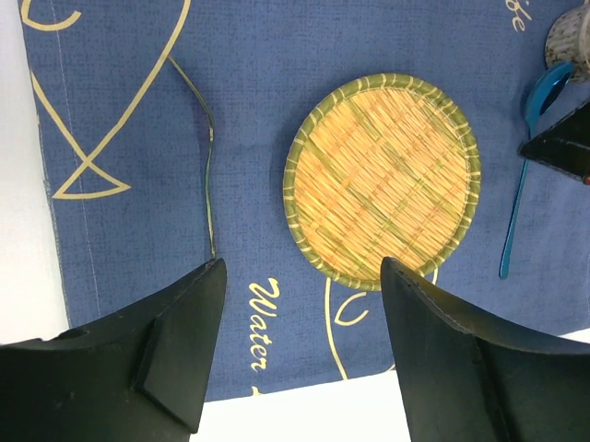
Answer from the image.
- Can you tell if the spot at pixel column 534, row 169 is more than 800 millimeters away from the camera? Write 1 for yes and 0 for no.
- 0
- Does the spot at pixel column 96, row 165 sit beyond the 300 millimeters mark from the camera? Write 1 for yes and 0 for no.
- 0
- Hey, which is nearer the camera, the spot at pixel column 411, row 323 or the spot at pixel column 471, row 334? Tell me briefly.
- Looks like the spot at pixel column 471, row 334.
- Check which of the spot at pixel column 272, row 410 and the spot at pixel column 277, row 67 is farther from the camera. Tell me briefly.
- Looks like the spot at pixel column 272, row 410.
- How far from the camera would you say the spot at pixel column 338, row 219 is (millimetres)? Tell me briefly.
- About 303 millimeters from the camera.
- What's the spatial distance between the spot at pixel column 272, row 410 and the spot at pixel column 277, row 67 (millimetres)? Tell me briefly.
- My estimate is 300 millimeters.
